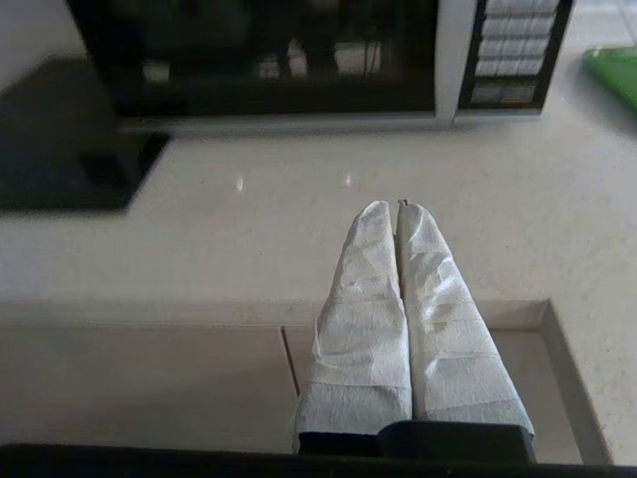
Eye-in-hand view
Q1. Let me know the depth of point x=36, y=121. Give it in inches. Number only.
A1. 20.9

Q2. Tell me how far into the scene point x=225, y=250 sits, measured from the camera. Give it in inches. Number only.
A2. 14.2

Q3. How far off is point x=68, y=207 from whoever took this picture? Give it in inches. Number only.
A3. 16.4

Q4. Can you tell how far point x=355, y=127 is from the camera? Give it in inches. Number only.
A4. 18.4

